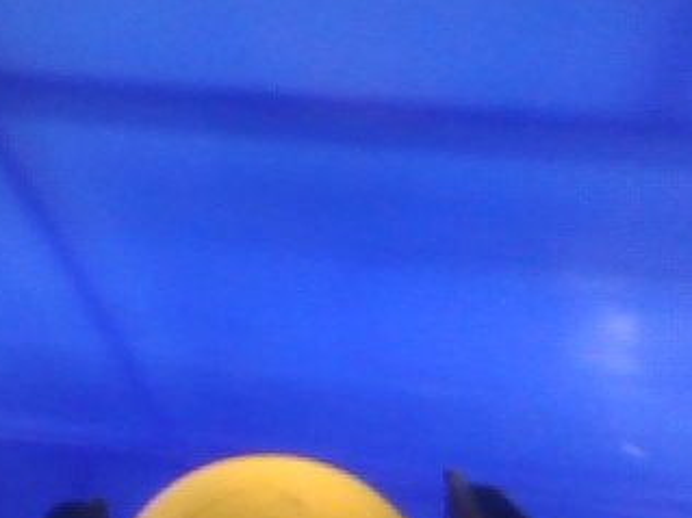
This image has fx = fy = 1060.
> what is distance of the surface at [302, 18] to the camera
approx. 0.084 m
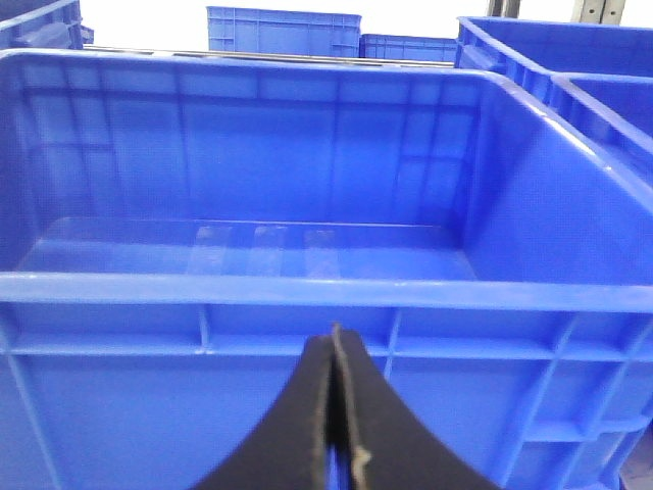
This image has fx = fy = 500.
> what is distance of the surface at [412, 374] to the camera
approx. 0.189 m
